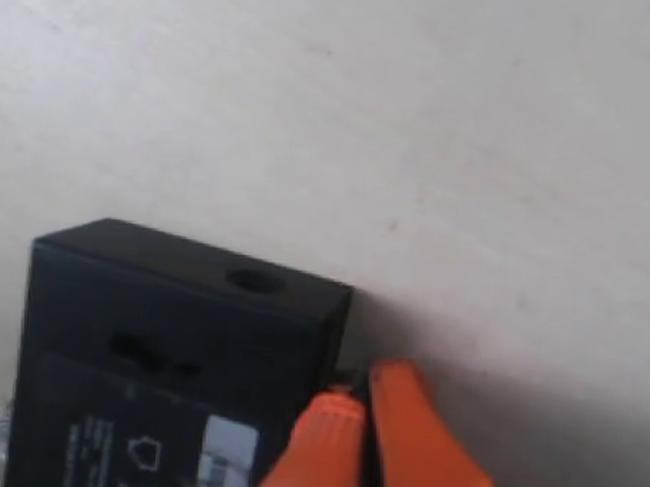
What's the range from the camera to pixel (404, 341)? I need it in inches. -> 5.0in
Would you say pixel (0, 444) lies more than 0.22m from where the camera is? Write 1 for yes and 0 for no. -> 0
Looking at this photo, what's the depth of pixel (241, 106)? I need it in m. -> 0.127m
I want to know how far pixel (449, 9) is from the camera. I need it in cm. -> 11.3cm
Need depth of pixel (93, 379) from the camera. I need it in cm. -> 10.6cm
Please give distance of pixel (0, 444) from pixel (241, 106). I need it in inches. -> 3.2in
